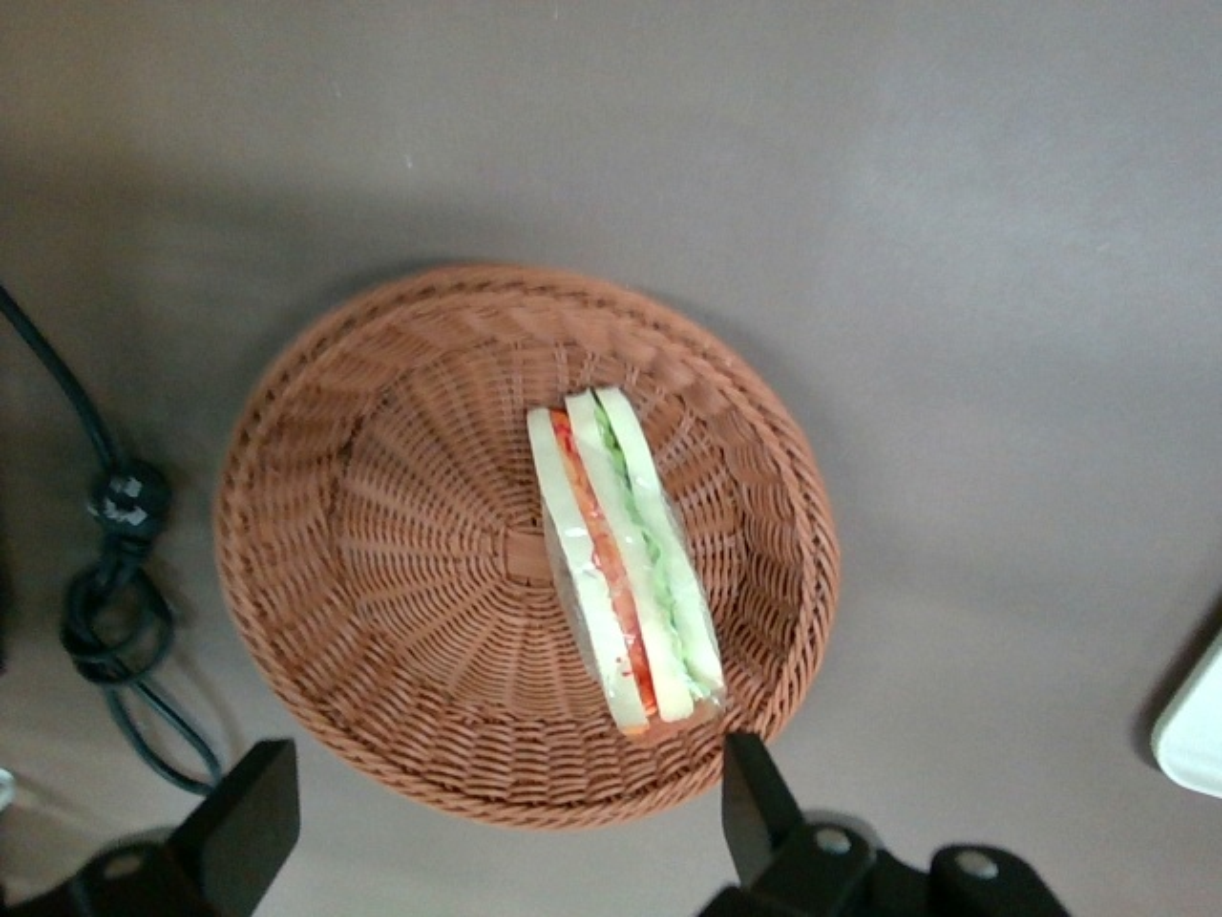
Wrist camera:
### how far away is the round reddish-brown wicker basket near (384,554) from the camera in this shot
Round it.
39 cm.

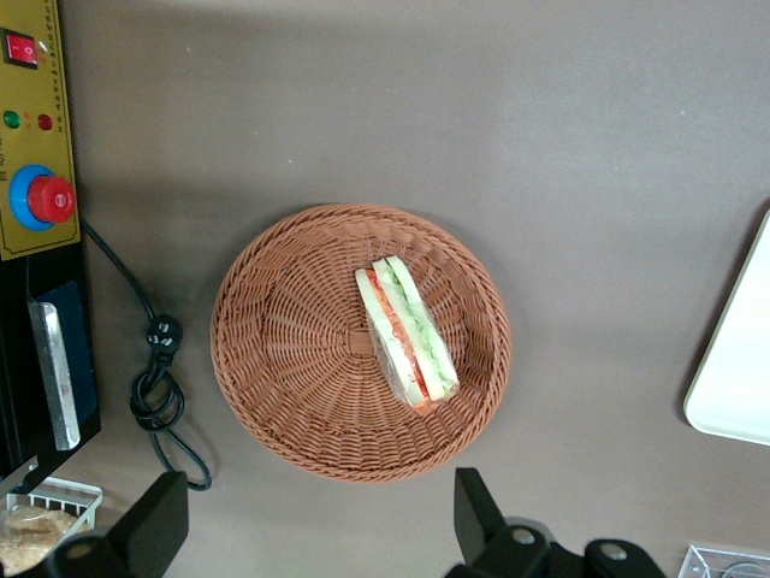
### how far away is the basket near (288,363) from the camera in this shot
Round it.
51 cm.

